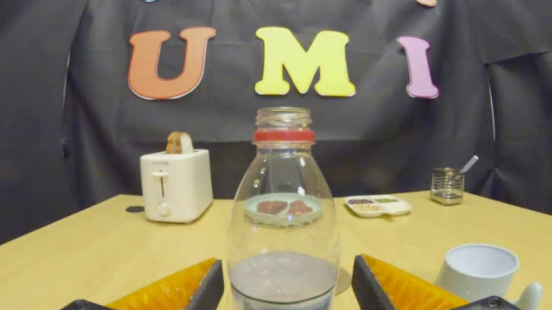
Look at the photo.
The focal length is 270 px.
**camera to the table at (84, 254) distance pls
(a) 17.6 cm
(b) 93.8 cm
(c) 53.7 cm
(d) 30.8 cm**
(d)

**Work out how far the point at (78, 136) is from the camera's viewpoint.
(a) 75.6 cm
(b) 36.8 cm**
(a)

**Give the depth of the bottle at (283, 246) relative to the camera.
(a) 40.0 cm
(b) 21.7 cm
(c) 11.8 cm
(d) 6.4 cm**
(c)

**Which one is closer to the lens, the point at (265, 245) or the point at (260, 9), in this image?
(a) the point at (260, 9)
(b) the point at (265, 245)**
(b)

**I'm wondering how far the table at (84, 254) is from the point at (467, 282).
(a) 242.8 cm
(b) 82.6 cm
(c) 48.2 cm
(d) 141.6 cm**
(c)

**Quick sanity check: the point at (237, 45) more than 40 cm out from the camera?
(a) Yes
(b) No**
(a)

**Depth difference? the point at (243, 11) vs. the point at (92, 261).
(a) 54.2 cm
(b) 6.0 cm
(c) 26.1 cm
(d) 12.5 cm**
(a)

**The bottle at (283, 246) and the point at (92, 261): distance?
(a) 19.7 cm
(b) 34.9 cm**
(b)

